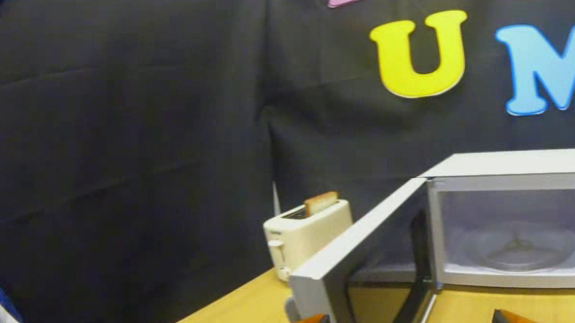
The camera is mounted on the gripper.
Is the camera more than 58cm away from the spot at pixel column 209, row 80? (yes/no) Yes
How far is the spot at pixel column 556, row 22 away from the spot at pixel column 474, row 41? Roughly 24.8cm in a straight line.
Is the spot at pixel column 422, row 237 further back in the scene than the spot at pixel column 474, row 41? (yes/no) No
